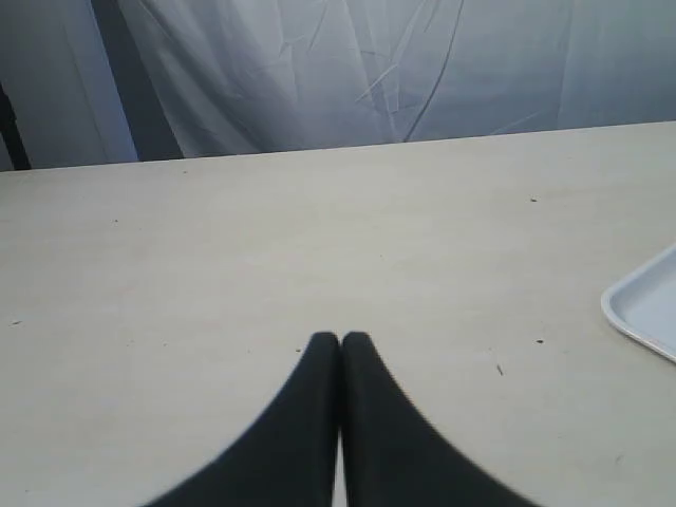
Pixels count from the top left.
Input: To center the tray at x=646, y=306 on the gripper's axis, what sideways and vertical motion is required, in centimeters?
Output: 23.0 cm to the right, 11.9 cm down.
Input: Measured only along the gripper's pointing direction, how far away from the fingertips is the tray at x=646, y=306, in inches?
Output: About 9.7 in.
